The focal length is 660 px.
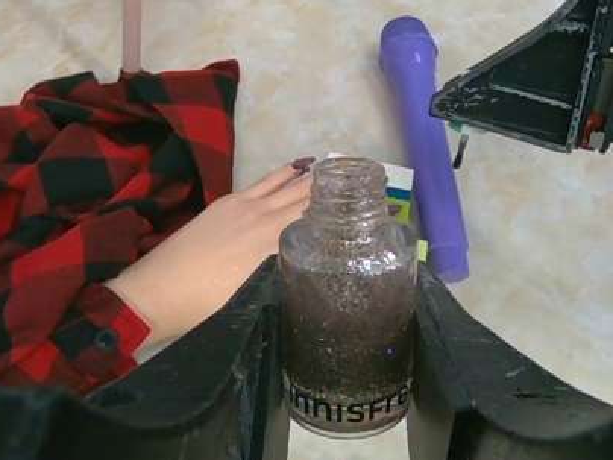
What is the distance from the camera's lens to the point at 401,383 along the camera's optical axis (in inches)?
4.44

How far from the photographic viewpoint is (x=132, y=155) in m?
0.443

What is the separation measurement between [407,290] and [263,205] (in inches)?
12.32

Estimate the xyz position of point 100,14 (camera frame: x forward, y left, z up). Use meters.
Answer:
(0.577, 0.180, 0.190)

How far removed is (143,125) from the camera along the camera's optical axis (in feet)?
1.555

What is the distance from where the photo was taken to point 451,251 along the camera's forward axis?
1.482 feet

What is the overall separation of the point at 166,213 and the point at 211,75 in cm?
13.5

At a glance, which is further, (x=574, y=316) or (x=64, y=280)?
(x=574, y=316)

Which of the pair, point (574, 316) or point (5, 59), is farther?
point (5, 59)

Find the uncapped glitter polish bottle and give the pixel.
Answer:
(348, 330)

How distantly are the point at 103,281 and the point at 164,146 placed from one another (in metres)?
0.108

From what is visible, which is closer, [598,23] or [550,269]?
[598,23]

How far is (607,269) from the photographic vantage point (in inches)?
18.98

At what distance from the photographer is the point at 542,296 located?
18.42 inches

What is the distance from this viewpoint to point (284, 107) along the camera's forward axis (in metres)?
0.538

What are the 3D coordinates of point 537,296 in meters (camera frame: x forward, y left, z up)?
(0.468, -0.168, -0.048)

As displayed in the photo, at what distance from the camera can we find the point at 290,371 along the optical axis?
0.373 feet

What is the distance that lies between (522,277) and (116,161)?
294 millimetres
